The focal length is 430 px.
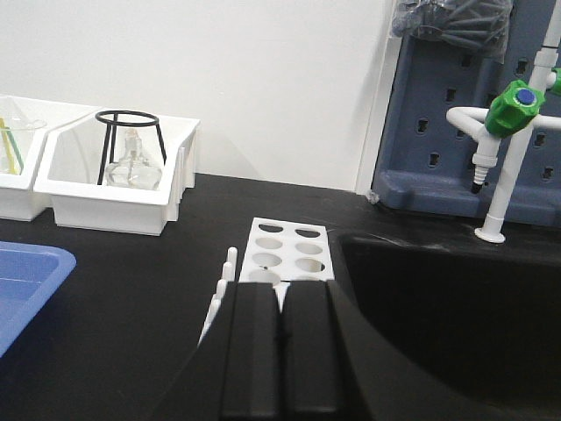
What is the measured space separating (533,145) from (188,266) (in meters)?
0.624

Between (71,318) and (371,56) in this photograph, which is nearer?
(71,318)

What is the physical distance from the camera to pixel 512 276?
2.068ft

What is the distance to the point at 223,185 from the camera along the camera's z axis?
756 mm

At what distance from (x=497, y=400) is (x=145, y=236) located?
0.600m

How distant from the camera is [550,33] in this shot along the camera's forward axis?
0.569 m

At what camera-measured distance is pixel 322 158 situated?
31.20 inches

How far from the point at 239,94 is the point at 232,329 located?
0.691 m

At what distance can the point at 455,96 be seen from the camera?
2.380 feet

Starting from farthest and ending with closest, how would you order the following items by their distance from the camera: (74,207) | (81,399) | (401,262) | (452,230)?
(452,230)
(401,262)
(74,207)
(81,399)

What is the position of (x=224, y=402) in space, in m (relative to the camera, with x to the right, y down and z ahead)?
(-0.009, 0.033, 0.071)

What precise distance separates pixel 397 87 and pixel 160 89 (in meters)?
0.398

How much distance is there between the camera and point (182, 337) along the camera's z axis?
0.382 m

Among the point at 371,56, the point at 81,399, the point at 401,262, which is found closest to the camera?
the point at 81,399

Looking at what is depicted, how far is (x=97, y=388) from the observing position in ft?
1.053

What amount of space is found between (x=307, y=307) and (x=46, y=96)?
786 millimetres

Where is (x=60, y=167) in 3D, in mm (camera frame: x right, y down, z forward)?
(-267, -36, 539)

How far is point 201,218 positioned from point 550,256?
1.671 feet

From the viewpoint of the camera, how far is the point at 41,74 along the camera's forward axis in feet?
2.413

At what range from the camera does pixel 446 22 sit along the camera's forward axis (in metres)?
0.624

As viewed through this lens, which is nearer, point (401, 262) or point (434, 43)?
point (401, 262)

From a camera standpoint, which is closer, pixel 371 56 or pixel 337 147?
pixel 371 56

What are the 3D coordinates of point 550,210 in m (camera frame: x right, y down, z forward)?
(0.436, 0.023, 0.705)
